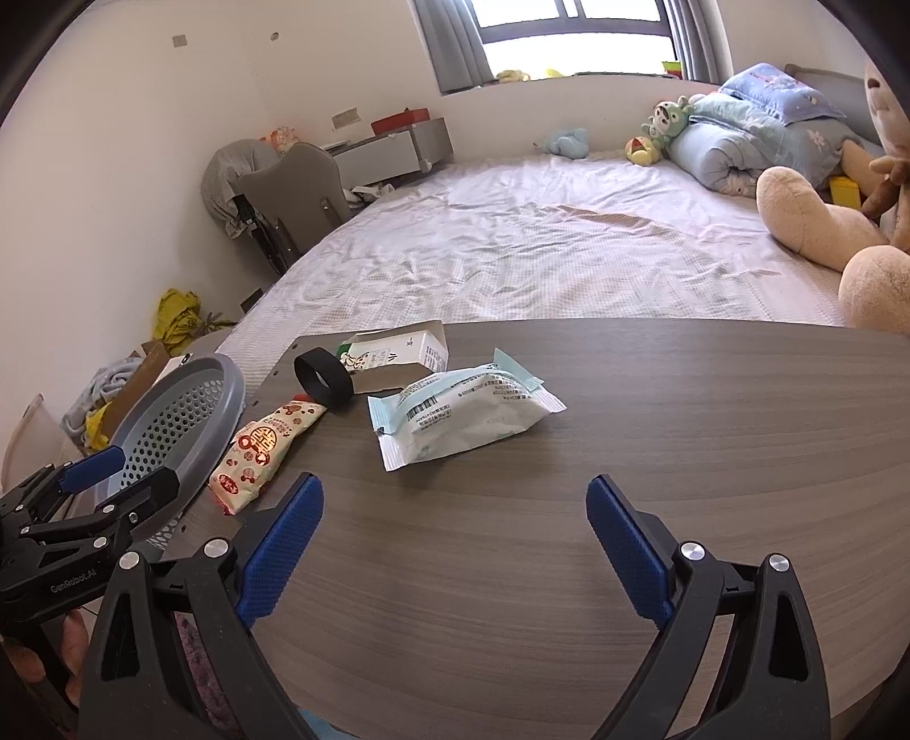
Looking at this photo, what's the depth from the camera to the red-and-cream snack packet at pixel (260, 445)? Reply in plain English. From where the picture was taken, the red-and-cream snack packet at pixel (260, 445) is about 0.226 m away.
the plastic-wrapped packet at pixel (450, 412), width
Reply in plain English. From the image, the width of the plastic-wrapped packet at pixel (450, 412) is estimated at 0.049 m.
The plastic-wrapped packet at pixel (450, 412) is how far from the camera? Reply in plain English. In this image, the depth of the plastic-wrapped packet at pixel (450, 412) is roughly 0.194 m.
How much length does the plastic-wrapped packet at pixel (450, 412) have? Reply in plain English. Measured end to end, the plastic-wrapped packet at pixel (450, 412) is approximately 0.103 m.
